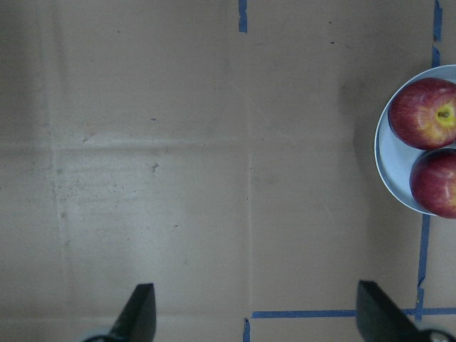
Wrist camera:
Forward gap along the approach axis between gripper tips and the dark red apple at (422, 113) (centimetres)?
19.4 cm
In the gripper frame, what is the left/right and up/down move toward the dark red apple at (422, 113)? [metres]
Right 0.186 m, up 0.099 m
